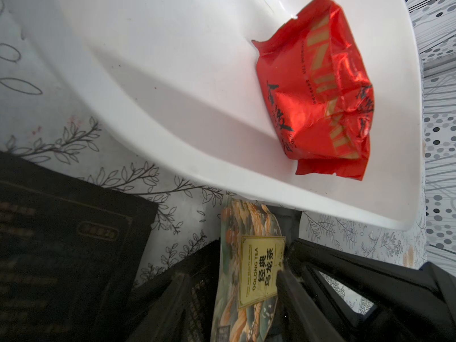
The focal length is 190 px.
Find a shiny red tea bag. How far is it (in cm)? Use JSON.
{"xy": [317, 97], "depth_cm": 11.0}
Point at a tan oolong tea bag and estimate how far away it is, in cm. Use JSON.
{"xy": [249, 267], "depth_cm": 11.6}
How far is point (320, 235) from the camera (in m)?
0.19
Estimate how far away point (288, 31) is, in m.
0.11
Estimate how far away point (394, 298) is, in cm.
9.8
